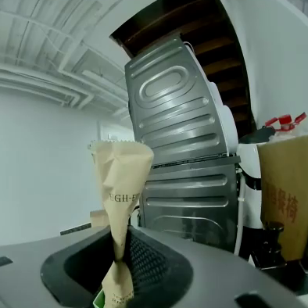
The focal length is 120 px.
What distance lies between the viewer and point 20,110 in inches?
37.83

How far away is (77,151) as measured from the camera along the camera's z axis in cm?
171.0

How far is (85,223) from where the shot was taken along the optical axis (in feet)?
5.330

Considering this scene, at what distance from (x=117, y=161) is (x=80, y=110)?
2.368 meters

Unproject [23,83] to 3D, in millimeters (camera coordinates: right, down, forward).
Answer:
(-1703, -1081, 883)

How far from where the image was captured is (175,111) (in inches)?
24.40

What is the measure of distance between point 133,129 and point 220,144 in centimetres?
48.0

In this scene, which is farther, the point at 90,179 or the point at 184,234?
the point at 90,179

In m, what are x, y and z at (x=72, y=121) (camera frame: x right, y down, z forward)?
(-1.375, -0.603, 1.703)

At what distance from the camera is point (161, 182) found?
62.3 cm

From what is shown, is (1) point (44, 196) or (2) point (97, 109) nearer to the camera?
(1) point (44, 196)

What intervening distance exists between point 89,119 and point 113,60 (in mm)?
1175

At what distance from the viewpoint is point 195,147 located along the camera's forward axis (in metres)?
0.564

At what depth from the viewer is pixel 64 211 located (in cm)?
134.4

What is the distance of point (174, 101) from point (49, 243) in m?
0.695

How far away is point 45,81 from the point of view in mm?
1070

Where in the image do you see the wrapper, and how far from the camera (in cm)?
(122, 185), 7.7 cm
